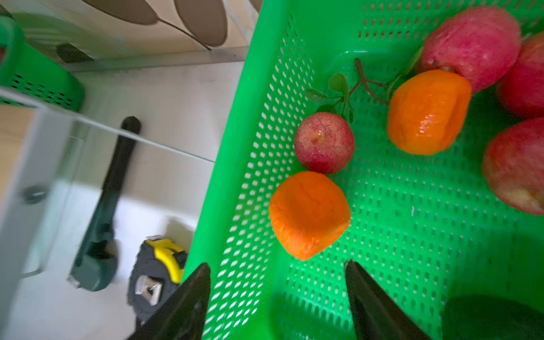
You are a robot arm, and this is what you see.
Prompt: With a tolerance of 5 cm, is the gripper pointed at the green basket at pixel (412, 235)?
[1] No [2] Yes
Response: 1

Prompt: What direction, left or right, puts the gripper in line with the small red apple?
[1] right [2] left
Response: 1

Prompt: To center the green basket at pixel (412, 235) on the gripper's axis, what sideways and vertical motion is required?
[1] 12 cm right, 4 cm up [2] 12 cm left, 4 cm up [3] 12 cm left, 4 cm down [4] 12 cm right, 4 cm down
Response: 4

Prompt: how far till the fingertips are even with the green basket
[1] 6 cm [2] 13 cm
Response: 1

